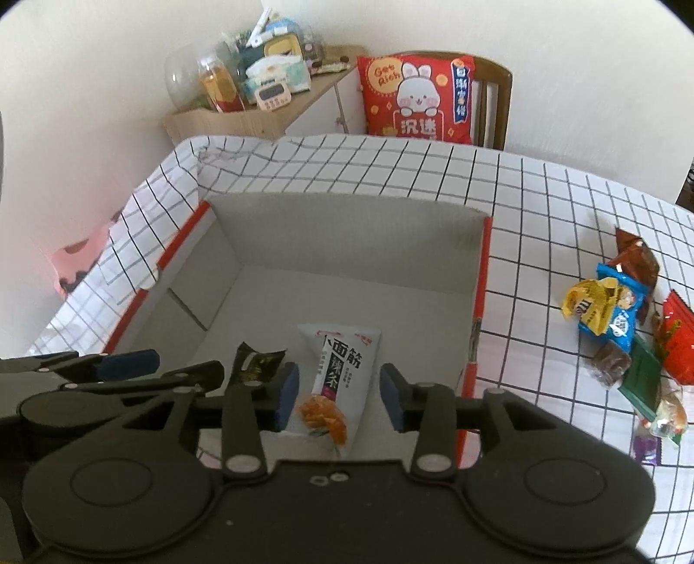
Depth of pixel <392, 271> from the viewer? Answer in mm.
309
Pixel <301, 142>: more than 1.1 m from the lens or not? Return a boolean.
false
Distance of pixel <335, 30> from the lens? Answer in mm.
813
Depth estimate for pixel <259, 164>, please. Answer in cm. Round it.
53
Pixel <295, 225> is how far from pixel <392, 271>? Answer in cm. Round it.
10
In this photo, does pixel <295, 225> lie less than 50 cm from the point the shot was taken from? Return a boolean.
true
